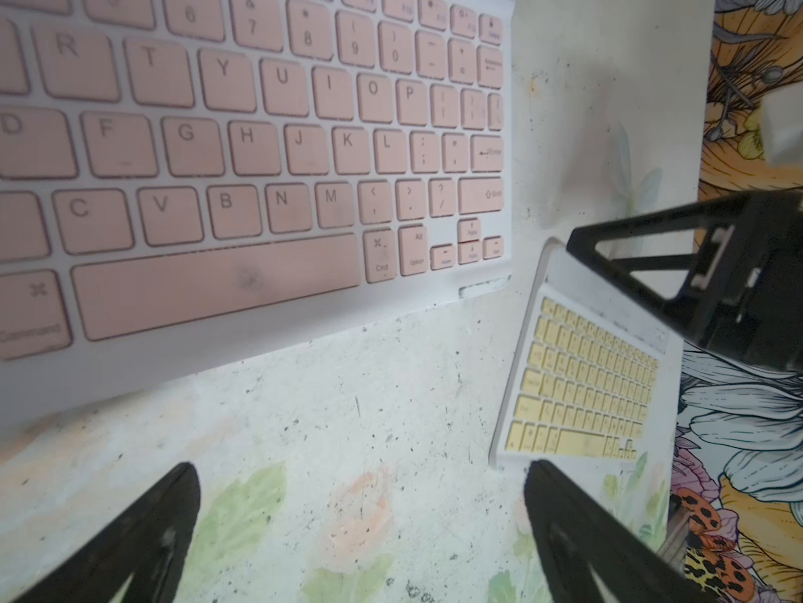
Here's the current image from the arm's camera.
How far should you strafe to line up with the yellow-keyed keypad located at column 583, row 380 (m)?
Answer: 0.180m right or so.
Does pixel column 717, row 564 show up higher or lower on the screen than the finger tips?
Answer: Pixel column 717, row 564 is lower in the shot.
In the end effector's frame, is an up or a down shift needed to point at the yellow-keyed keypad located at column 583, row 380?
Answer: Move the gripper down.
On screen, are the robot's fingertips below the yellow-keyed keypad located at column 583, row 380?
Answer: Yes.
